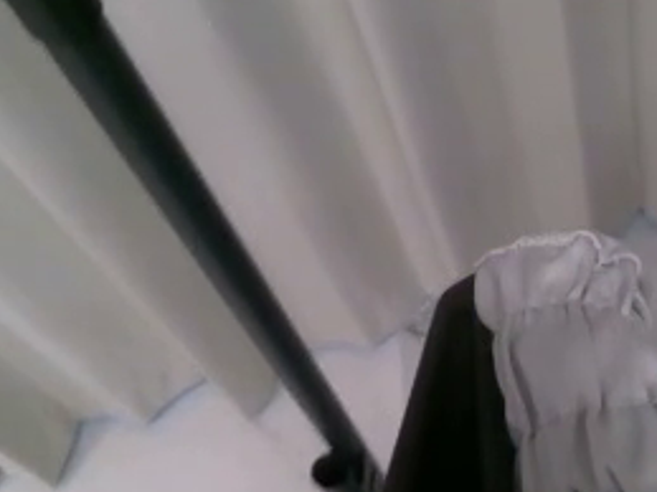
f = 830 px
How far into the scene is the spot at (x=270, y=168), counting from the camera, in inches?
Somewhere near 44 in.
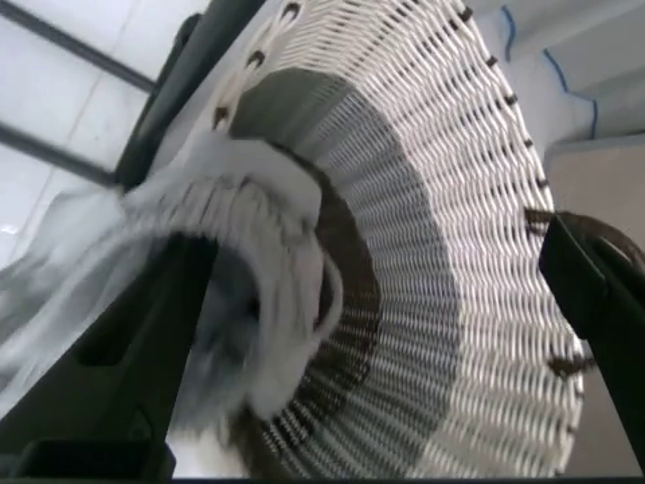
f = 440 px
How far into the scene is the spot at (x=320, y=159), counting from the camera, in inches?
Somewhere near 21 in.
